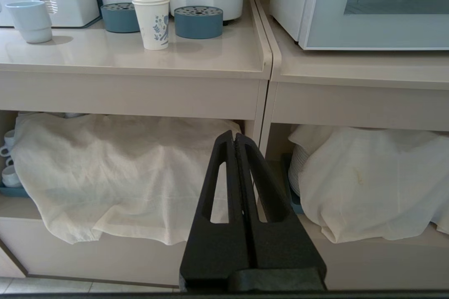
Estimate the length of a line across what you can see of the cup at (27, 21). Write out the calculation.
Real size ~ 7.4 cm
Opposite edges: (14, 26), (49, 15)
Size in pixels = sqrt((49 - 14)**2 + (26 - 15)**2) = 37 px
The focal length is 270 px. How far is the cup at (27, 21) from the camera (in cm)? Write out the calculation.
Depth = focal length * real size / size in pixels = 270 * 7.4 / 37 = 54.0 cm
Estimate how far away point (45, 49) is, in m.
0.571
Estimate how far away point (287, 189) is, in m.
0.883
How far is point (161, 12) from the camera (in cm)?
52.5
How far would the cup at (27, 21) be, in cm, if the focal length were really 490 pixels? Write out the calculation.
Depth = focal length * real size / size in pixels = 490 * 7.4 / 37 = 98.0 cm
